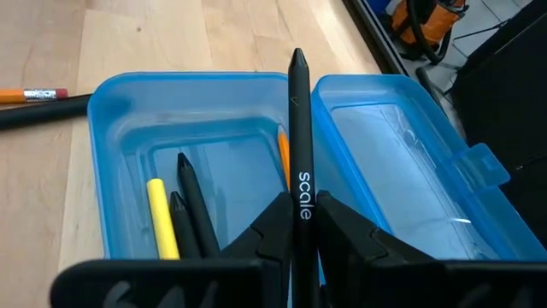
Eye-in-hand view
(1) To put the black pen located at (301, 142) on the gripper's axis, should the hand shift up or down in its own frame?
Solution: Up.
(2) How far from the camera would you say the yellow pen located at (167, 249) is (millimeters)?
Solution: 143 millimeters.
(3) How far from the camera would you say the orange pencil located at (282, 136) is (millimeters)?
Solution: 212 millimeters.
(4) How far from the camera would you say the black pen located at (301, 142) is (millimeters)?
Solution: 106 millimeters.
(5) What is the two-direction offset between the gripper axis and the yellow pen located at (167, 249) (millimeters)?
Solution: Left: 65 millimeters / down: 40 millimeters.
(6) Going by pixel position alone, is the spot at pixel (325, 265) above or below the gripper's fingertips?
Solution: Below.
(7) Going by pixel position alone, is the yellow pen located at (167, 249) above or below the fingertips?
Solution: Below.
